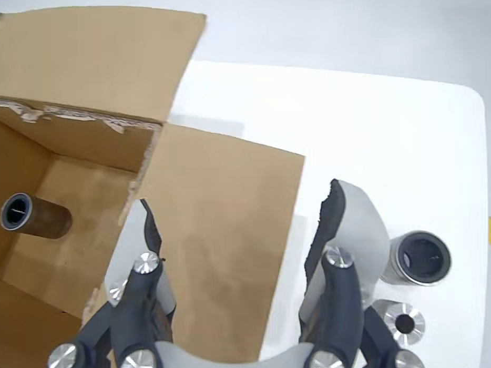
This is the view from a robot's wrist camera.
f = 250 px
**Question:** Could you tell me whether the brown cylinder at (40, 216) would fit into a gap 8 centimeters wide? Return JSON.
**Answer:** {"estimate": true}

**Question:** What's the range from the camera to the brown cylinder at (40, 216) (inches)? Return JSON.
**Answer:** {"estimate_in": 12.6}

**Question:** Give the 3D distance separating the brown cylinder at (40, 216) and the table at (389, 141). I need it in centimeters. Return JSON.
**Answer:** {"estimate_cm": 48.2}

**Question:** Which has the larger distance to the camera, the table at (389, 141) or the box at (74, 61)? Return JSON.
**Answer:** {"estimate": "table"}

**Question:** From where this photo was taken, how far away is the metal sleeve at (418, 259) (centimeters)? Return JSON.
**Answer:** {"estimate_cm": 26.5}

